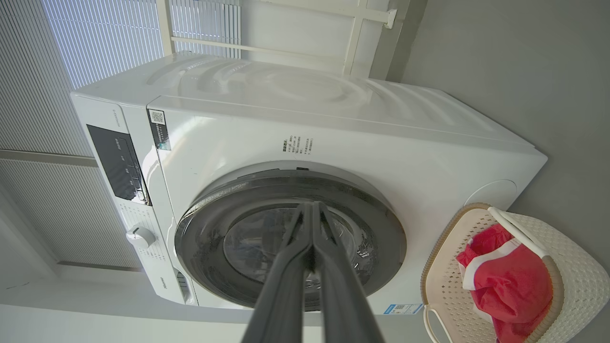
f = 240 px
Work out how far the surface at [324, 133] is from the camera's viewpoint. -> About 35.7 cm.
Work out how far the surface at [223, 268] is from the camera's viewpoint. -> About 53.1 cm.
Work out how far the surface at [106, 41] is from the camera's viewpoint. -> About 100.8 cm.
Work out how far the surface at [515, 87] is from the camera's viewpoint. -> About 47.6 cm.
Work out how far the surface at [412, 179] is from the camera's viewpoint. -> About 40.5 cm.
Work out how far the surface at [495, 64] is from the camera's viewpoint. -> About 52.9 cm.
